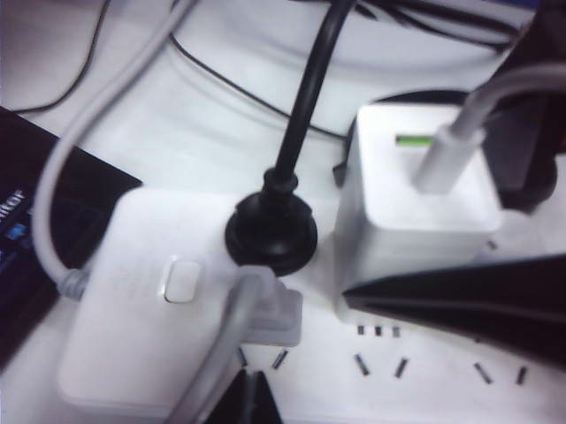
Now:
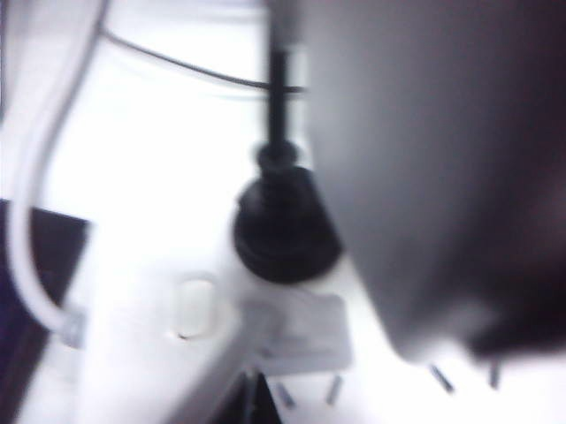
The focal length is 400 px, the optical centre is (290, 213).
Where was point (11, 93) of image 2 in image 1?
[90, 59]
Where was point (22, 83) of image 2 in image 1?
[101, 54]
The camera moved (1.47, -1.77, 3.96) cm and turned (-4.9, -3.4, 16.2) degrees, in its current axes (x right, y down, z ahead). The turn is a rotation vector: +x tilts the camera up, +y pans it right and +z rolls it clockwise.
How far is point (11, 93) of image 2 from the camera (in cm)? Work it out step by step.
In image 1: (90, 59)
Lens distortion: small
Corrected for the turn = (90, 59) rotated by (4.9, 3.4, -16.2) degrees = (74, 84)
Parallax in x = 74 - 11 = 63 px
Pixels from centre = 74 - 290 = -216 px
Depth = (focal length * move right - pixels from centre * move ahead) / parallax = (400 * 1.47 - (-216) * 3.96) / 63 = (588 - (-855.36)) / 63 = 1443.36 / 63 = 22.9 cm
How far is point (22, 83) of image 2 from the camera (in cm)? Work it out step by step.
In image 1: (101, 54)
Lens distortion: small
Corrected for the turn = (101, 54) rotated by (4.9, 3.4, -16.2) degrees = (82, 76)
Parallax in x = 82 - 22 = 60 px
Pixels from centre = 82 - 290 = -208 px
Depth = (focal length * move right - pixels from centre * move ahead) / parallax = (400 * 1.47 - (-208) * 3.96) / 60 = (588 - (-823.68)) / 60 = 1411.68 / 60 = 23.5 cm
